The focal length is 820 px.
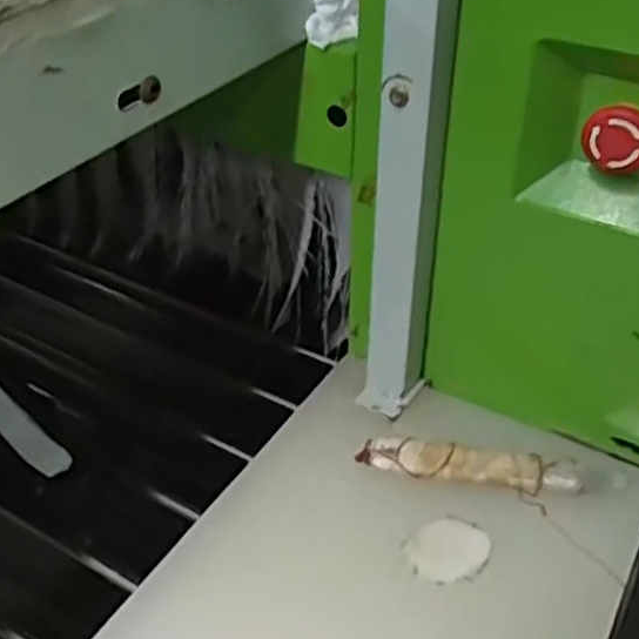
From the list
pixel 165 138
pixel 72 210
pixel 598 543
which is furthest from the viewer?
pixel 72 210

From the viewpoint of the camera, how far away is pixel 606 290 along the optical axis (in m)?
0.484

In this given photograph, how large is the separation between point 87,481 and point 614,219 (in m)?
0.386

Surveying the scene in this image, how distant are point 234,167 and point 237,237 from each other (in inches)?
2.80

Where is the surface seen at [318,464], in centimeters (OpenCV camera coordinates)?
(0.0, 9.5, 54.5)

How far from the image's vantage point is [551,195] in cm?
49.0

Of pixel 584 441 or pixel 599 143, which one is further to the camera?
pixel 584 441

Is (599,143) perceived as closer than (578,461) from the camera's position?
Yes

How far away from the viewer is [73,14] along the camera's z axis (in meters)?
0.340

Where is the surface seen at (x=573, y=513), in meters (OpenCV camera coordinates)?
(0.155, 0.118, 0.509)

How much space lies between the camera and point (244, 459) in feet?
2.096

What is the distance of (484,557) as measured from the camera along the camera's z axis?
0.492 meters

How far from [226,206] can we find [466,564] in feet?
1.097

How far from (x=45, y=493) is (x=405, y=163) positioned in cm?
32.9

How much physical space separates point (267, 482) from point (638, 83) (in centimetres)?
32.6

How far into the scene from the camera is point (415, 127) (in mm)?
464

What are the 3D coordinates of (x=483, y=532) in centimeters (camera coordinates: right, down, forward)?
(9.8, 12.8, 50.3)

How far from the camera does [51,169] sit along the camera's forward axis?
0.364 metres

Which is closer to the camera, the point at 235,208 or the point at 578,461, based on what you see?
the point at 578,461

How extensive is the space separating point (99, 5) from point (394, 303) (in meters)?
0.284

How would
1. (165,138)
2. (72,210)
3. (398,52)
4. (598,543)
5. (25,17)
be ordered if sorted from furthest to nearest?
(72,210)
(165,138)
(598,543)
(398,52)
(25,17)

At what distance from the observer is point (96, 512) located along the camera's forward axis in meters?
0.573

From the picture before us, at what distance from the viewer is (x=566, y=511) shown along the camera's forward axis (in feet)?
1.672
